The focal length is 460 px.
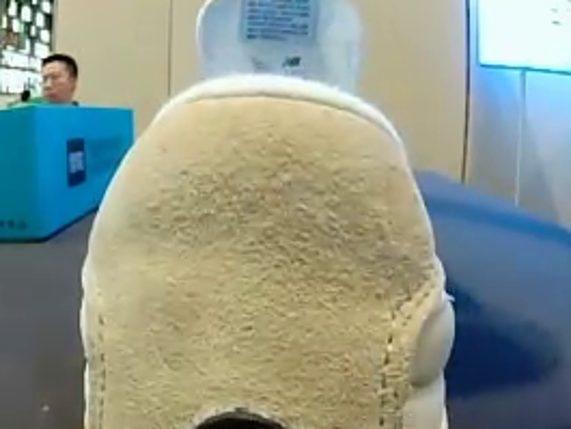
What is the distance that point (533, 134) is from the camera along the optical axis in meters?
2.155

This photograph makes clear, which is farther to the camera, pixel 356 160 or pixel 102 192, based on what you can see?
pixel 102 192

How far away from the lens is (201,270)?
70mm

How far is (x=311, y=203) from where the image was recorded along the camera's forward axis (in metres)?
0.070

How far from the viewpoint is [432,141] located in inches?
86.14

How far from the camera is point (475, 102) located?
209.8 cm

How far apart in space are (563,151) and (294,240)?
260.5 cm

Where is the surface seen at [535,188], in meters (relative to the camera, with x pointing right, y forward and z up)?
(1.355, 2.214, 0.168)

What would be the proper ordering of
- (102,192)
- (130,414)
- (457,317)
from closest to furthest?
(130,414)
(457,317)
(102,192)

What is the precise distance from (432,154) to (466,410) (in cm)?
216.7

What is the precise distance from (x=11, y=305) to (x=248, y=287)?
0.275m

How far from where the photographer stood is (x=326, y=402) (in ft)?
0.215

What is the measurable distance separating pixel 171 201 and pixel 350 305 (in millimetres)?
33

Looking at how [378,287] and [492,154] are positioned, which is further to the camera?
[492,154]

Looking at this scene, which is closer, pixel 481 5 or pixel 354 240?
pixel 354 240

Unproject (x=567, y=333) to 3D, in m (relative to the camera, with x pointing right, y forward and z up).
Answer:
(0.182, 0.244, -0.071)

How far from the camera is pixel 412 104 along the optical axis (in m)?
2.172

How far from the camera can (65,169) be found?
1.569 feet

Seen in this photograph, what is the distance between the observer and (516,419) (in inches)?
6.51

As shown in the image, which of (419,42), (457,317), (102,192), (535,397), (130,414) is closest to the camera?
(130,414)

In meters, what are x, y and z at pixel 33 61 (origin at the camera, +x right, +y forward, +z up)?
(-3.606, 5.641, 2.315)

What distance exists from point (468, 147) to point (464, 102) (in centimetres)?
22.9
